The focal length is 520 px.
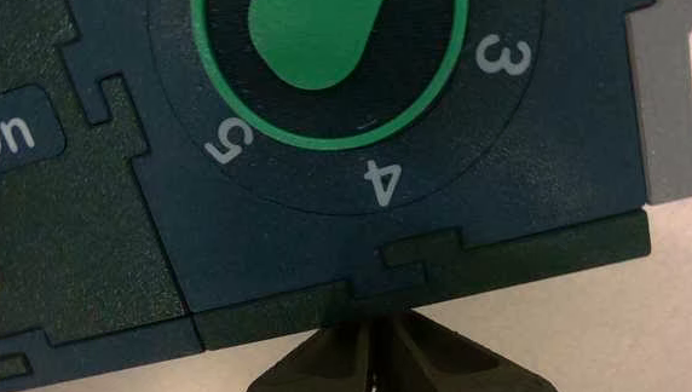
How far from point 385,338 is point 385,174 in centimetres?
3.8

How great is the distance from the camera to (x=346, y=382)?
3.29 inches

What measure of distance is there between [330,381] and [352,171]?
42mm

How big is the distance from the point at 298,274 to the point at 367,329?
19 mm

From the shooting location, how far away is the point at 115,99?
0.340 ft

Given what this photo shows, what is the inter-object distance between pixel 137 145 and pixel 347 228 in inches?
1.84

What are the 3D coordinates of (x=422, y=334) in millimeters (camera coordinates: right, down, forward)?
(16, 29, 106)

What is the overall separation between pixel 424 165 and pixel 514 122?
0.062ft

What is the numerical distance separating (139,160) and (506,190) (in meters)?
0.076

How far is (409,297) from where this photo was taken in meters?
0.113

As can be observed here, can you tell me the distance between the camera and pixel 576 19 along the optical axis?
0.308 ft

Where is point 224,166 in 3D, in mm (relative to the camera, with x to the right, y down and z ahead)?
(-25, -6, 106)

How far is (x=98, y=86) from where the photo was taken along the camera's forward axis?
10.3 centimetres

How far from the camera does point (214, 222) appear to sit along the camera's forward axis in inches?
4.36

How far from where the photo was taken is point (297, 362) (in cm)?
9.2

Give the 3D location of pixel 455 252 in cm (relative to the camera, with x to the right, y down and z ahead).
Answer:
(2.3, 1.2, 10.9)

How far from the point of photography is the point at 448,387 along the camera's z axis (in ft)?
0.267

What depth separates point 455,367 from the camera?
0.090 meters
